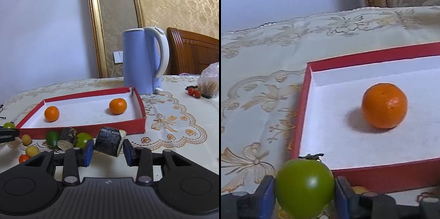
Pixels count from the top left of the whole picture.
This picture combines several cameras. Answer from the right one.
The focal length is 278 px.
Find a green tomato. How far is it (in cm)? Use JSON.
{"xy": [305, 193], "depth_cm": 12.9}
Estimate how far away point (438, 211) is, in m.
0.087
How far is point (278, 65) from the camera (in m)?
0.442
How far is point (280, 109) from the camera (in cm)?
32.7
